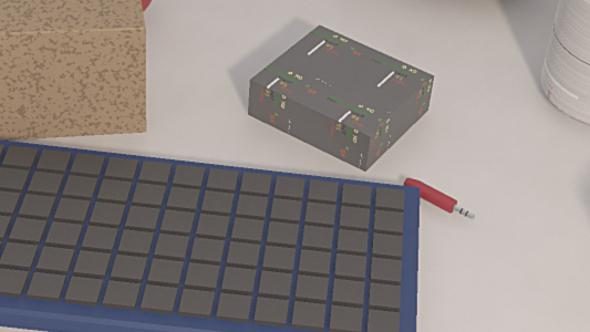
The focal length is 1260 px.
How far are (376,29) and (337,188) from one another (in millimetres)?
191

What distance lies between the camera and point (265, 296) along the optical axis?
0.65 m

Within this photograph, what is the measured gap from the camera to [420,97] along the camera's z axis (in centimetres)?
78.0

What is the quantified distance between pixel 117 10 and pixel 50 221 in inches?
5.14

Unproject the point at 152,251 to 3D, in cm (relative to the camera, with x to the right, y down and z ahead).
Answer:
(-7.5, 4.5, 67.1)

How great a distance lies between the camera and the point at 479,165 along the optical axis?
0.77 metres

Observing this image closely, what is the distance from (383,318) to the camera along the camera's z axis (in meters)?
0.64

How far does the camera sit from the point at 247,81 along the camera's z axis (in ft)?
2.67

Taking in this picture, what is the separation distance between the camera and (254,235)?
26.85 inches

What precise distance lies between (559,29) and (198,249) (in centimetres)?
27.8

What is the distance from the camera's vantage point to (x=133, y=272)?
2.148ft

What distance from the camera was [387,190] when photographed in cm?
71.7

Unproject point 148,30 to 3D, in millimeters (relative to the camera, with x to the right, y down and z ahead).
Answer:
(-97, -91, 849)

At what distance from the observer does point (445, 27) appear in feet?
2.88

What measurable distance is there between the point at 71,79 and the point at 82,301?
0.498 ft

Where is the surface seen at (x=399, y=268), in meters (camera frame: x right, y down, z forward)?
(0.055, 0.054, 0.670)
